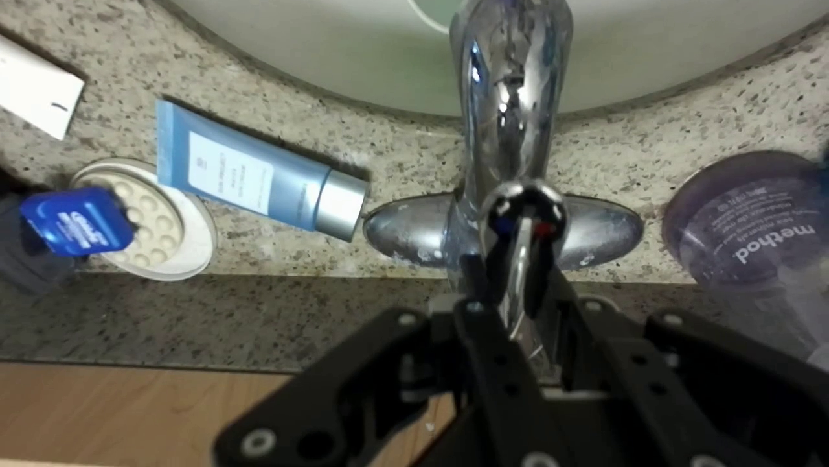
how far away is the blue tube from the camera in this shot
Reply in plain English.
It's about 25.4 centimetres away.
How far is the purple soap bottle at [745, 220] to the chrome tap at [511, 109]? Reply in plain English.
Roughly 13.7 centimetres in a straight line.
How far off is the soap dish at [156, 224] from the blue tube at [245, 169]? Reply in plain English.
~8.3 centimetres
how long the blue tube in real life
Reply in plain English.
It's 11.9 centimetres long.
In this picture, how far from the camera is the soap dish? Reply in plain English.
Roughly 29.1 centimetres.
